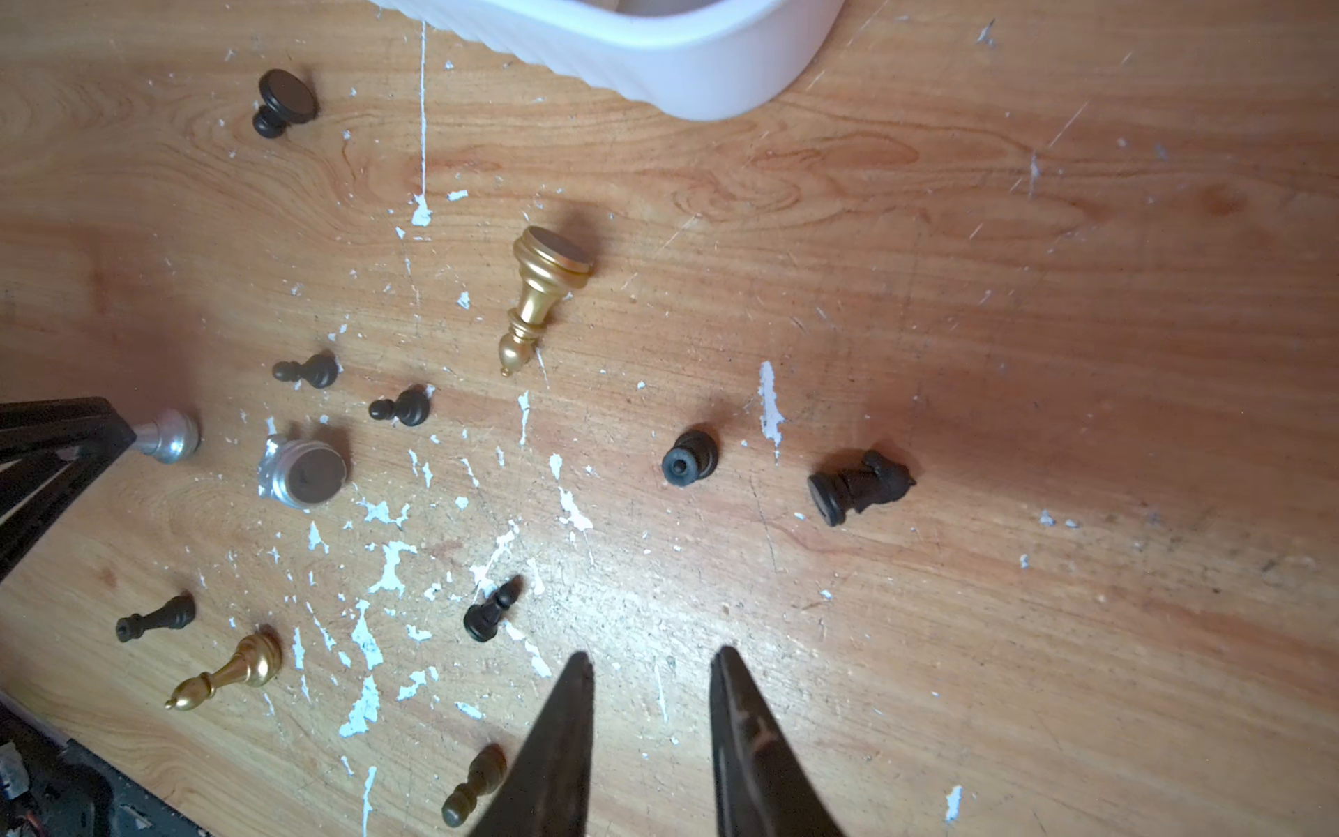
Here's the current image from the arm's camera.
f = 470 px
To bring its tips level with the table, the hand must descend 89mm.
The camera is 178mm above the table.
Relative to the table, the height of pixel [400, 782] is 0mm.
